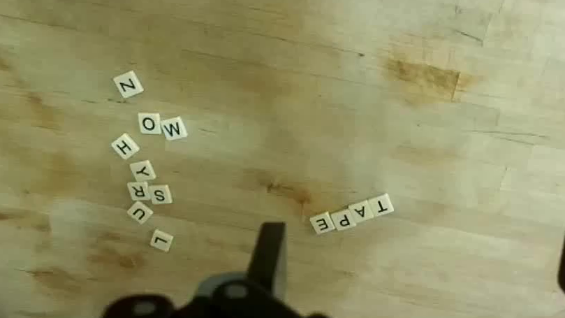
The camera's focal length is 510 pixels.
Which has the larger depth value, the wooden table @ (538, 104) or the spot at (52, 231)? The spot at (52, 231).
Report the depth value at the tile @ (360, 210). 45.8cm.
how far apart the tile @ (360, 210) and the spot at (314, 145) 7.5cm.
I'd like to know the distance between the wooden table @ (538, 104) and the spot at (374, 69). 13.2cm.
Give an estimate of the distance between the spot at (321, 56) and the spot at (495, 59). 13.3cm.
Say the depth of the spot at (463, 307). 48.3cm.
What depth does the camera see the spot at (314, 145) at? 44.1cm.
